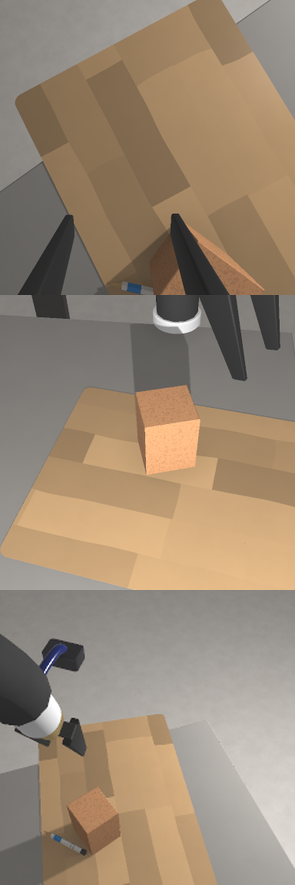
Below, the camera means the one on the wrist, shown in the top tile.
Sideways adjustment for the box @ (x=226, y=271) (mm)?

Best guess: 87 mm right.

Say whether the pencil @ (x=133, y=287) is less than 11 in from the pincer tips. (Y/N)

Y

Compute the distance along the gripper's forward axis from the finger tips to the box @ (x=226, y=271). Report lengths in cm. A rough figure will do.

Estimated 3 cm.

